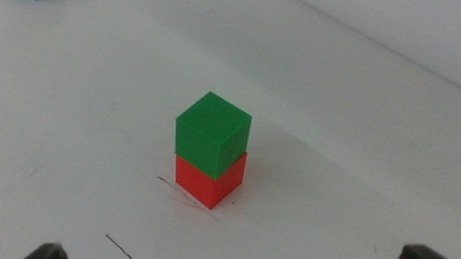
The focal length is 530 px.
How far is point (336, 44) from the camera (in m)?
0.730
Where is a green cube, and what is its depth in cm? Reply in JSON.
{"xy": [213, 124], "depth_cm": 47.1}
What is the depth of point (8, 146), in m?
0.570
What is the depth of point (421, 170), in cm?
58.8
